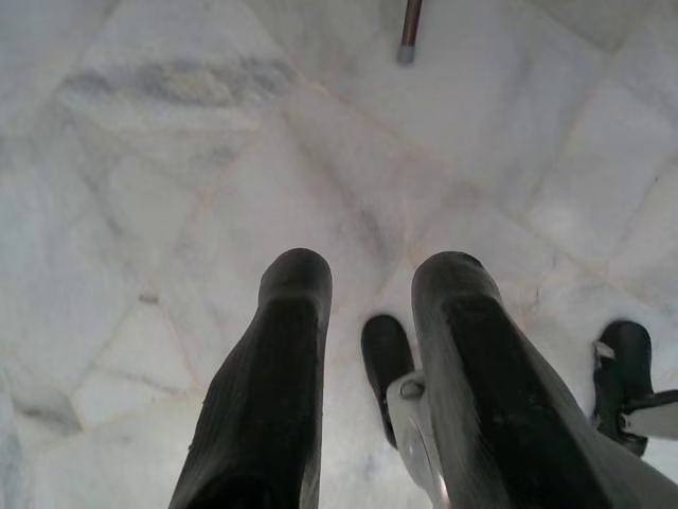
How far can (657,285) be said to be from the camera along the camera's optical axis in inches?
24.05

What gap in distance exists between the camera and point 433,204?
632 mm

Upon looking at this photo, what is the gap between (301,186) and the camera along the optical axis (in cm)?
64.6

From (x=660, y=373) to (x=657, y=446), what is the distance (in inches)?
4.01

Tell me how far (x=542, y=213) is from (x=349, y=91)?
33.8 cm

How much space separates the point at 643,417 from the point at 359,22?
2.135 ft

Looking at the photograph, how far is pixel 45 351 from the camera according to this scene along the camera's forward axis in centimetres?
66.2

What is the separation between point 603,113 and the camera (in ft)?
2.058

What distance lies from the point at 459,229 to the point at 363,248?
5.58 inches

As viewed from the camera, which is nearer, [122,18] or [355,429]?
[355,429]

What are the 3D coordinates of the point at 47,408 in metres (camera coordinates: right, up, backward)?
(-0.447, -0.234, -0.657)

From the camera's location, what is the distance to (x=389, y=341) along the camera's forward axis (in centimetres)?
60.5

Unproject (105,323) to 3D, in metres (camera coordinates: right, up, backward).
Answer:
(-0.359, -0.105, -0.658)

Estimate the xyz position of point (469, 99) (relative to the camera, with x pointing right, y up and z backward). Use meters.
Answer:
(0.192, 0.231, -0.636)

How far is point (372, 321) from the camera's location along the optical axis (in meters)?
0.625

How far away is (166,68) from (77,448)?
23.49 inches

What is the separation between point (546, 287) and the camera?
61.9 centimetres

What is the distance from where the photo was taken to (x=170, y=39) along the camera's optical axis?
67.3 centimetres

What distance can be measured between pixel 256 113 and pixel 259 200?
0.134m
